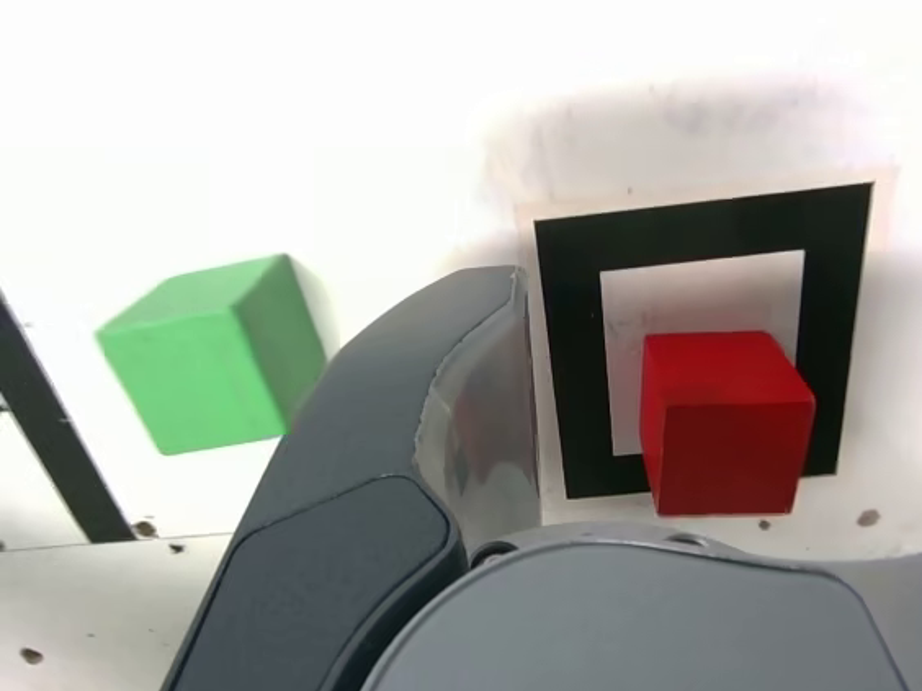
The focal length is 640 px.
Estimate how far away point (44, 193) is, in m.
0.185
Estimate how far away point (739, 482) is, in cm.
17.6
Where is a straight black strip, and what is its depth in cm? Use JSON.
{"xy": [48, 427], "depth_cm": 22.3}
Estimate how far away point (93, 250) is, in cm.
19.3
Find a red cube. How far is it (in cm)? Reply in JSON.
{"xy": [725, 420], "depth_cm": 16.7}
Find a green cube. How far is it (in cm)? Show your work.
Pixel: (213, 356)
Opposite edges: (126, 391), (314, 324)
Size in the image = √((314 − 126)² + (391 − 324)²) = 200 px
Physical size ≈ 5.4 cm
Depth = focal length × physical size ÷ size in the image = 640 × 5.4 ÷ 200 = 17.3 cm
